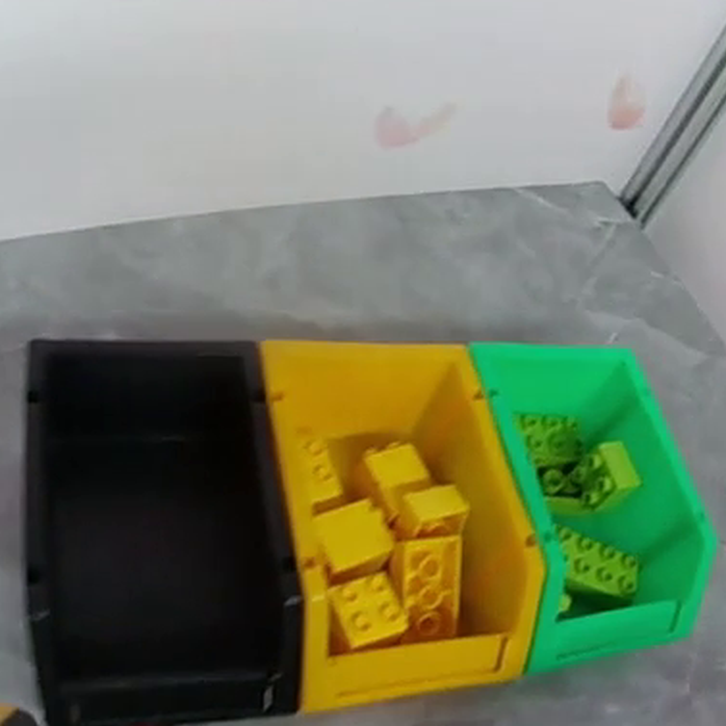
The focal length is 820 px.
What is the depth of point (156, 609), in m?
0.386
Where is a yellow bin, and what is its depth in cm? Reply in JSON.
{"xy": [359, 399], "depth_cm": 46.0}
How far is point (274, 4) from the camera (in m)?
0.460
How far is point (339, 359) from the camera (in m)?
0.428
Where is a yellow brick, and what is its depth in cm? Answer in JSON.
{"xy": [353, 534], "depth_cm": 41.3}
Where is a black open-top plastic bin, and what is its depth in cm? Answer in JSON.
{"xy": [166, 594], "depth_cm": 39.2}
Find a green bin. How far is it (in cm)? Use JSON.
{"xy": [599, 388], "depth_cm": 51.5}
